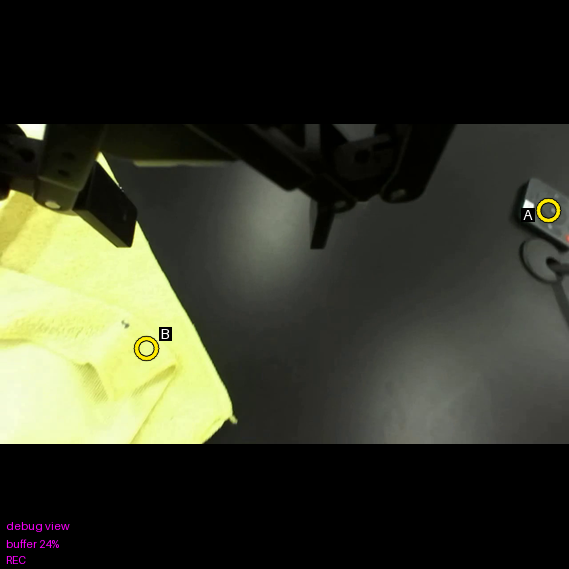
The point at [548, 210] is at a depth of 41.3 centimeters.
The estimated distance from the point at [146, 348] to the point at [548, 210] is 49.1 centimeters.
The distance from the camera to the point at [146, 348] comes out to 25.6 centimeters.
